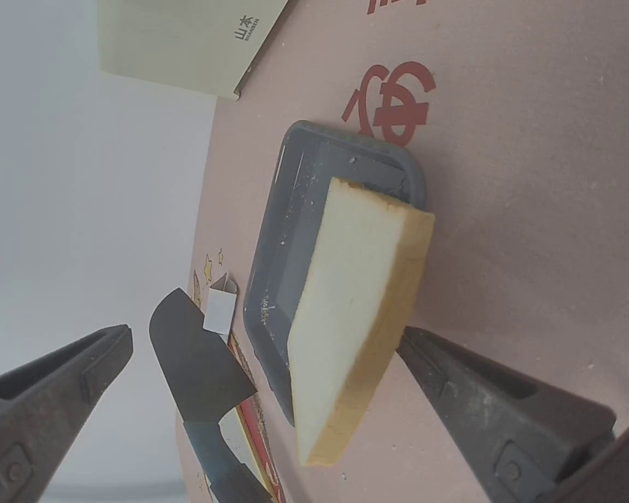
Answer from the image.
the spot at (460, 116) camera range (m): 0.089
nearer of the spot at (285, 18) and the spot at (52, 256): spot at (285, 18)
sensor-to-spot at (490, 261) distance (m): 0.086
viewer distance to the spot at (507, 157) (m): 0.078
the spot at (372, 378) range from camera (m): 0.083
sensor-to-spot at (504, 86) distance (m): 0.074
